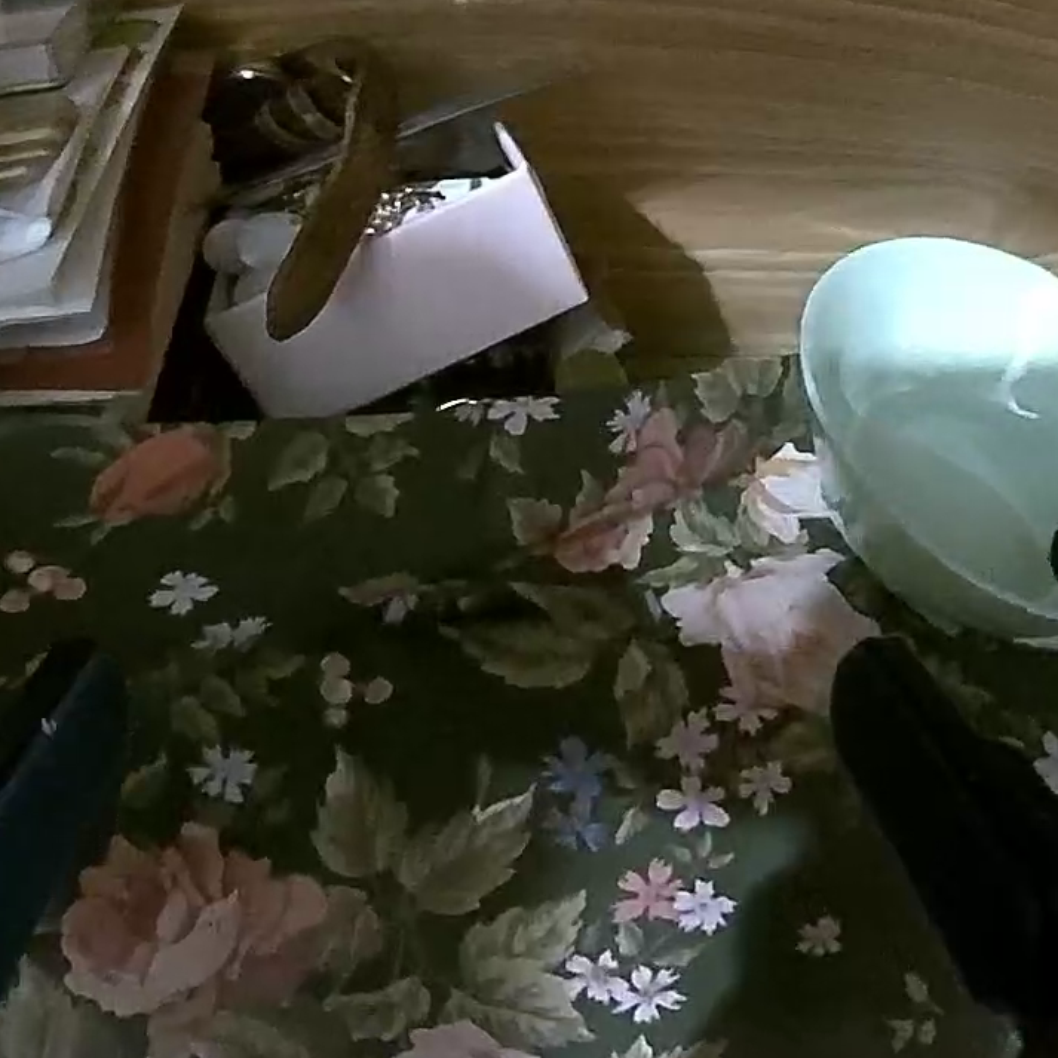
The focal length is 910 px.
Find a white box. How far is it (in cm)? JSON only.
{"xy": [477, 269], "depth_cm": 17.5}
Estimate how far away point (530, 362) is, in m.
0.209
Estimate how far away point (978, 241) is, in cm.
27.9
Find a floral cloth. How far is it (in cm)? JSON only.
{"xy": [493, 986], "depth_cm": 16.1}
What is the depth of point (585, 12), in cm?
21.1
